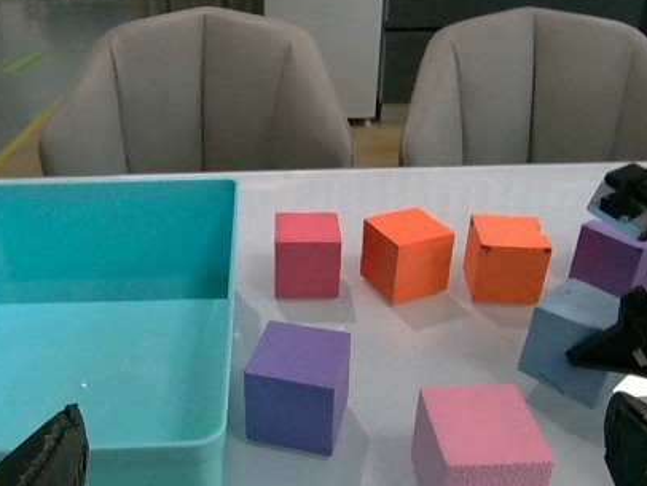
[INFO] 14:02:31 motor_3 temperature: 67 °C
<question>Which sits further from the lens, the spot at pixel 333,101 or the gripped blue block at 566,340?</question>
<answer>The spot at pixel 333,101</answer>
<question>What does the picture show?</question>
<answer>Several coloured blocks sit on a white table beside a turquoise bin, with a black gripper at a blue block and two chairs behind.</answer>
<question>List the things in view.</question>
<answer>Coloured blocks, turquoise bin, table, two chairs, black gripper parts</answer>
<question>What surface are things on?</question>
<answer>A white table</answer>
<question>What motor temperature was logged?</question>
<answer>67 °C</answer>
